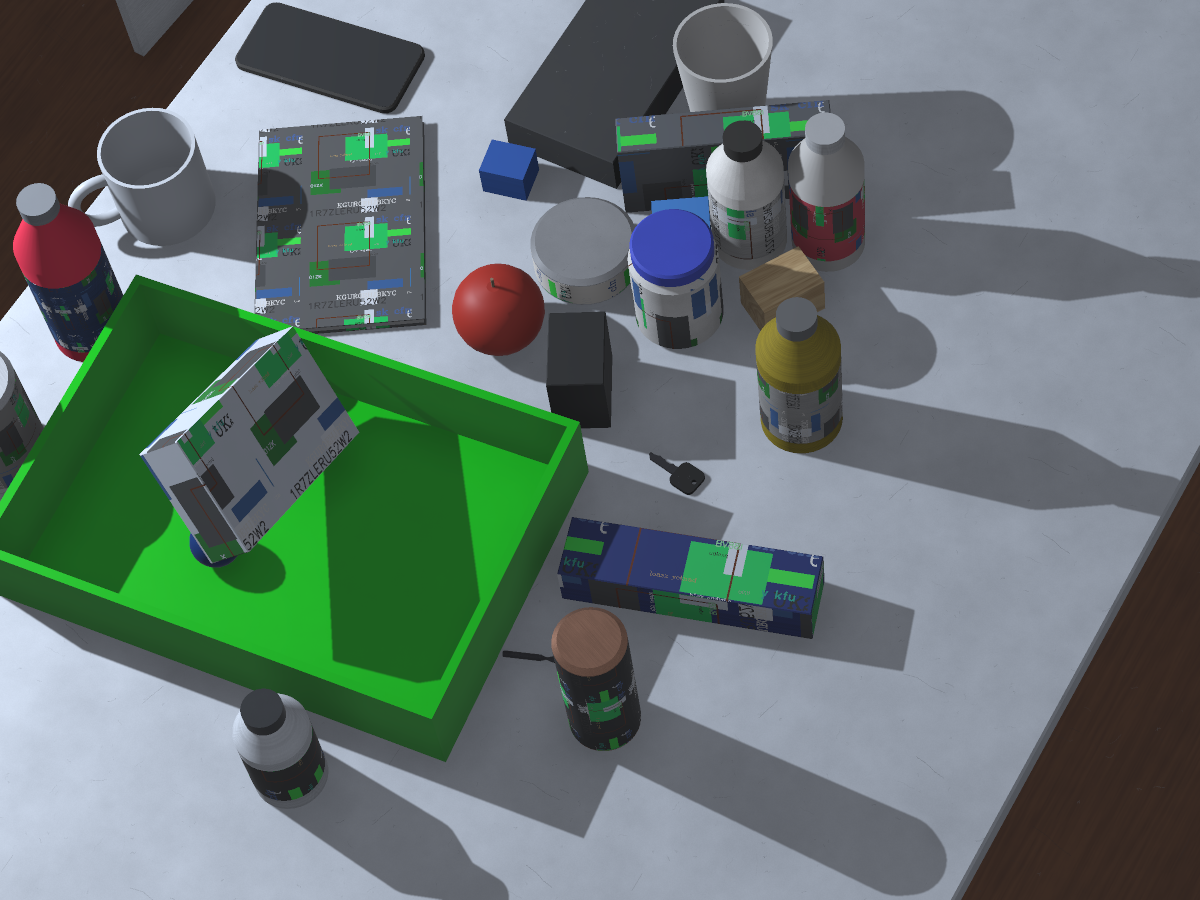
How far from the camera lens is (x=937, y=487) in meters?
2.145

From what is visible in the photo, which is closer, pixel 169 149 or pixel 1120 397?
pixel 1120 397

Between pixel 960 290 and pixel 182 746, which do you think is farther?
pixel 960 290

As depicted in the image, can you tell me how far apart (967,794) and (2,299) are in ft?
5.024

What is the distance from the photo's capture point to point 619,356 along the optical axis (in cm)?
222.8

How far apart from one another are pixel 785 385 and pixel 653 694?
247 millimetres

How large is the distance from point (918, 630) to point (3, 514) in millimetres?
685

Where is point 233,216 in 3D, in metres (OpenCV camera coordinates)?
(-0.301, -0.191, 2.328)

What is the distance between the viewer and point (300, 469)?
2.122 meters

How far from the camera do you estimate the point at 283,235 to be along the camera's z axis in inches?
90.66

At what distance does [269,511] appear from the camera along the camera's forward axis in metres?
2.085

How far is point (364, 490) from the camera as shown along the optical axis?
2184 millimetres

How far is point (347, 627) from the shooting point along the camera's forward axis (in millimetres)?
2125

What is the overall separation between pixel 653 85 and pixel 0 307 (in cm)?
111.5

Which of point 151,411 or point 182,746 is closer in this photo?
point 182,746

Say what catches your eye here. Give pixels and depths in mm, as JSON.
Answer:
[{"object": "bottle", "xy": [65, 269], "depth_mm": 2160}, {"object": "block", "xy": [780, 286], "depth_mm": 2203}]

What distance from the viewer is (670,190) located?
2.271 meters

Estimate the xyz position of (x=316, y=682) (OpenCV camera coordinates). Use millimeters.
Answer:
(-203, 167, 2037)
